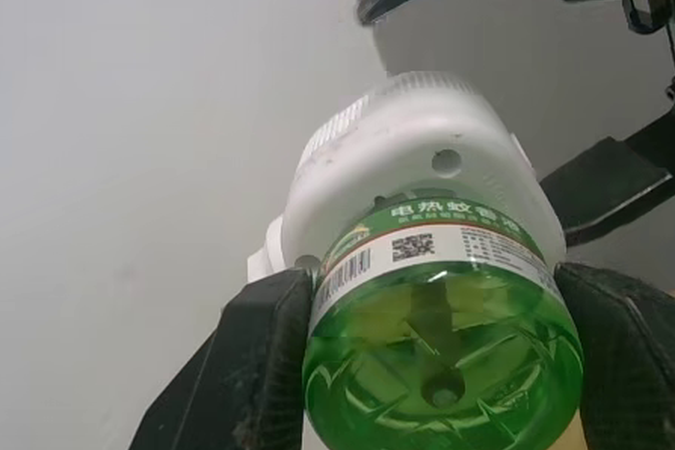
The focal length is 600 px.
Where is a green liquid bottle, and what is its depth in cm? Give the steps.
Position in the image: (441, 372)
Endpoints: (308, 342), (577, 342)
Size in the image = 577 − 308 = 269 px
Real size ≈ 3.6 cm
Distance from the camera = focal length × real size / size in the image = 600 × 3.6 / 269 = 8.0 cm
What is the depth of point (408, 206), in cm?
9.3
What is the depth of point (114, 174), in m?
0.244
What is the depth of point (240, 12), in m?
0.394
